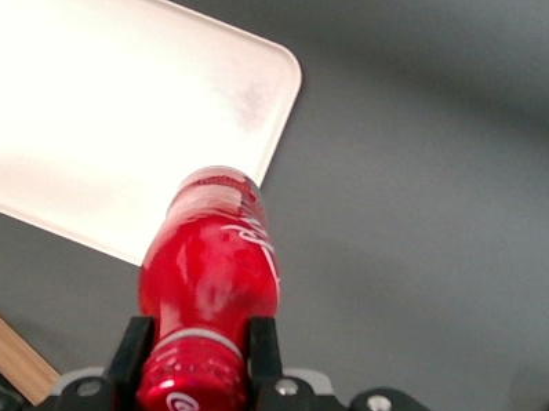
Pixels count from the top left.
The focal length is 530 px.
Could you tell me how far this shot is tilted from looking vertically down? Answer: 11 degrees.
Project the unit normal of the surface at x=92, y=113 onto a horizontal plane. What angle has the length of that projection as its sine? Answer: 0 degrees.
